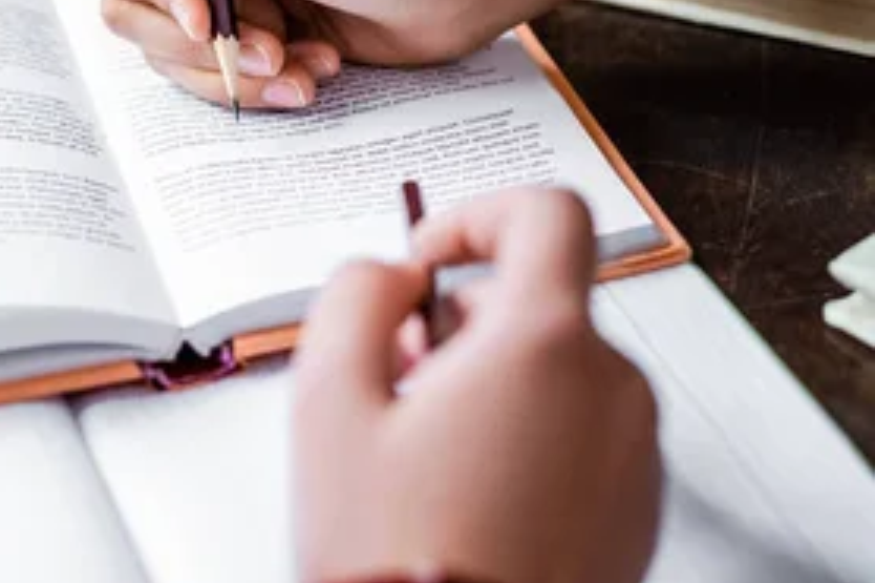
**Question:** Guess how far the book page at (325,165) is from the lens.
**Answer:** 0.907 meters.

